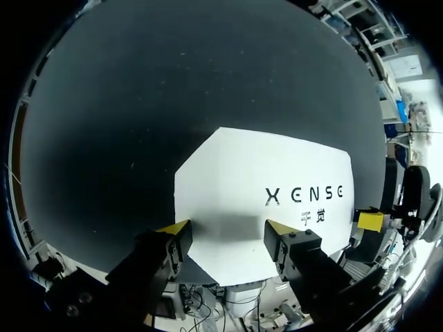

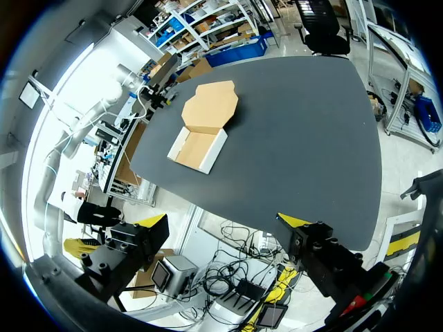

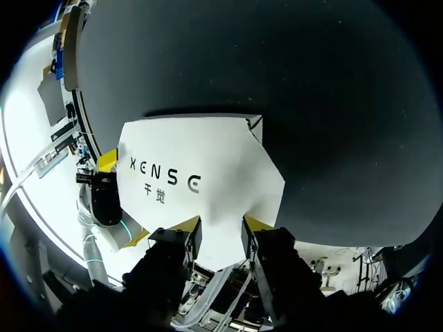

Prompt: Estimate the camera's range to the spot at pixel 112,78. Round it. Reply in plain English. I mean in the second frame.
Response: Relative to the camera, the spot at pixel 112,78 sits at a depth of 20 inches.

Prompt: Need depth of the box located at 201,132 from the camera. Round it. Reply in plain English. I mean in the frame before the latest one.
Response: Seen from the camera, the box located at 201,132 lies at a depth of 21 inches.

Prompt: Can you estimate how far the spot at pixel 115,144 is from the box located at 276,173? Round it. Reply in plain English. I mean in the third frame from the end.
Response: Measured in 3D, the distance from the box located at 276,173 to the spot at pixel 115,144 is 7 inches.

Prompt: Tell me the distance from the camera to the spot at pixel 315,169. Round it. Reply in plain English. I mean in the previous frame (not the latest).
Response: The camera sees the spot at pixel 315,169 at a depth of 11 inches.

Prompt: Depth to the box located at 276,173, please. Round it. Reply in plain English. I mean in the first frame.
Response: The scene depth at the box located at 276,173 is 5 inches.

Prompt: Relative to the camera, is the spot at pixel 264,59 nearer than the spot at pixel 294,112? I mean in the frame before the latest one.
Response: No

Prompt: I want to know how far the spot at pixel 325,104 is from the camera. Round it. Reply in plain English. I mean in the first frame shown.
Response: The distance from the camera to the spot at pixel 325,104 is 8 inches.

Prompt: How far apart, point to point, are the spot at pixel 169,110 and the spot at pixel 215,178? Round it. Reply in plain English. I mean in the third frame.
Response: Going straight from the spot at pixel 169,110 to the spot at pixel 215,178 covers 5 inches.

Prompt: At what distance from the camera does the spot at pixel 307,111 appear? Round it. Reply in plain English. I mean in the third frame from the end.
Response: In camera coordinates, the spot at pixel 307,111 has a depth of 7 inches.

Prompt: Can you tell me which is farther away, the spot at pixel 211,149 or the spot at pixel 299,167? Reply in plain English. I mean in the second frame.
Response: Of the two, the spot at pixel 211,149 and the spot at pixel 299,167, the farther is the spot at pixel 211,149.

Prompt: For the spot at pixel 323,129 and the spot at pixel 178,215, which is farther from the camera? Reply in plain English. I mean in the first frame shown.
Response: Between the spot at pixel 323,129 and the spot at pixel 178,215, the one lying at greater depth is the spot at pixel 323,129.

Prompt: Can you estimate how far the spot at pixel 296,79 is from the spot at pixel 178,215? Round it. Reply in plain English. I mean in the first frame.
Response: The 3D distance between the spot at pixel 178,215 and the spot at pixel 296,79 comes to 10 inches.

